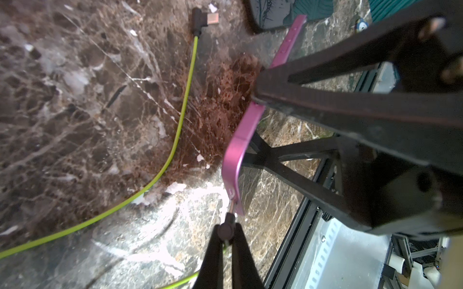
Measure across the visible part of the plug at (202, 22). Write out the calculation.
Real size: about 1.9 cm
Edge pixels: (192, 22), (218, 22)
Apparent size = 218 - 192 = 26 px
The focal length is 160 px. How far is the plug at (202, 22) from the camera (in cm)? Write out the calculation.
Depth = focal length * real size / apparent size = 160 * 1.9 / 26 = 11.7 cm
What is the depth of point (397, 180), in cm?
8.6
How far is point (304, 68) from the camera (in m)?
0.073
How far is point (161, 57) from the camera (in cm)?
11.5
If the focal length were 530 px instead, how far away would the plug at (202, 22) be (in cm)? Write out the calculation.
Depth = focal length * real size / apparent size = 530 * 1.9 / 26 = 38.7 cm
